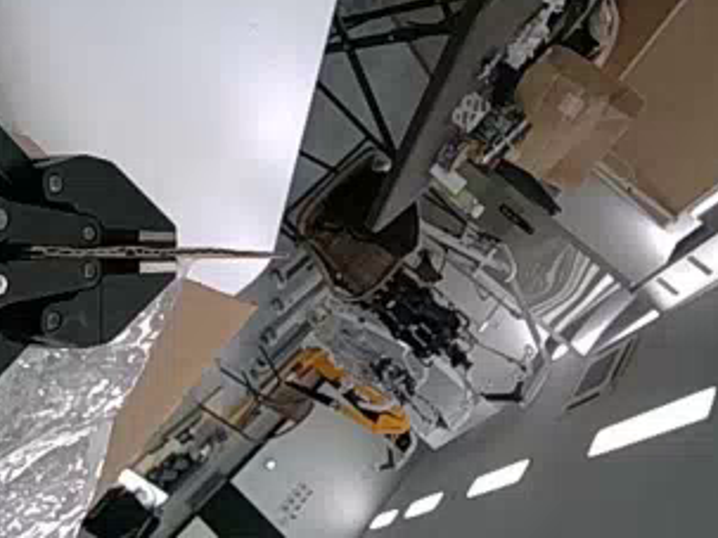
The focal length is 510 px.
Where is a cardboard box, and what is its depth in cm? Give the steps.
Position in the image: (581, 105)
Opposite edges: (530, 172), (598, 69)
Apparent size = sqrt((598 - 530)^2 + (172 - 69)^2) = 123 px
Physical size ≈ 36.4 cm
Distance = focal length * physical size / apparent size = 510 * 36.4 / 123 = 150.9 cm
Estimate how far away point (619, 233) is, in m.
4.49
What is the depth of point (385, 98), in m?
2.94
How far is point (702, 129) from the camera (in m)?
2.88
